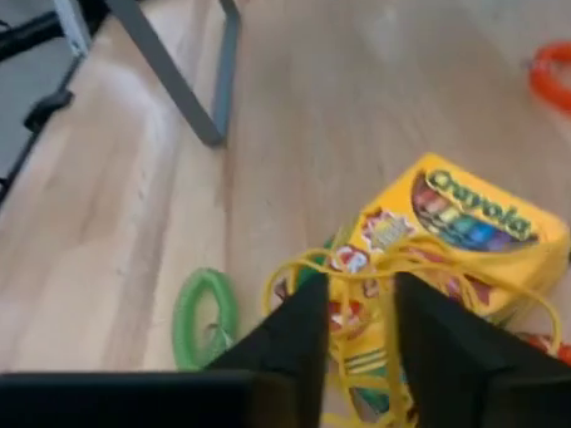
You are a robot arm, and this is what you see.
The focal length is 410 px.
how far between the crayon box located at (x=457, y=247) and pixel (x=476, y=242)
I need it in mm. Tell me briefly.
Best guess: 7 millimeters.
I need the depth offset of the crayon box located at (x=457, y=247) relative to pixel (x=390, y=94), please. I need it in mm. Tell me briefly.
I'd say -111 millimeters.
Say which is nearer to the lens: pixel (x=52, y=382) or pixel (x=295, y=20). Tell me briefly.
Pixel (x=52, y=382) is nearer.
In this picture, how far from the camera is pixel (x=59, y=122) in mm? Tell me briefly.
446 millimeters, roughly.
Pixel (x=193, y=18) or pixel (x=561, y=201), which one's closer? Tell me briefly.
Pixel (x=561, y=201), it seems.
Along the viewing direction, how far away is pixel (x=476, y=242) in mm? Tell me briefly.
Close to 152 millimeters.
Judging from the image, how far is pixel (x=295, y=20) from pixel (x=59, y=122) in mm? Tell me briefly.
270 millimeters
